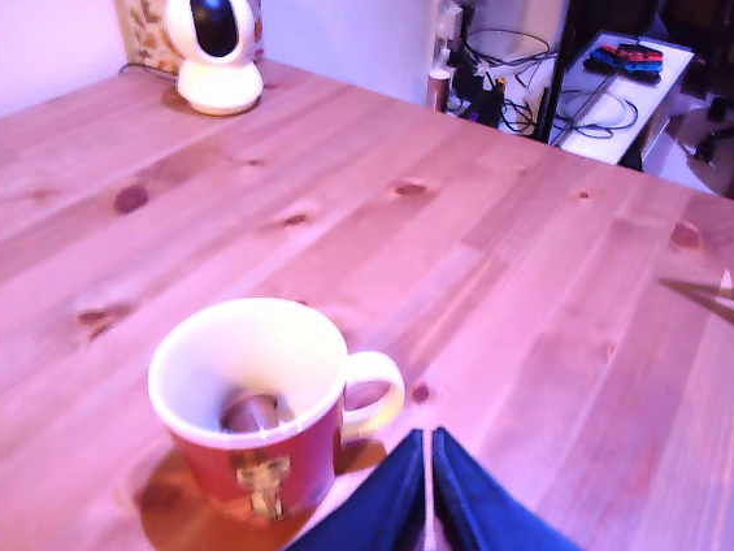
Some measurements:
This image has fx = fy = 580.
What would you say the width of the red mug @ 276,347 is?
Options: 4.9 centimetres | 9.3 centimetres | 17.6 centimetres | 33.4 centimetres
9.3 centimetres
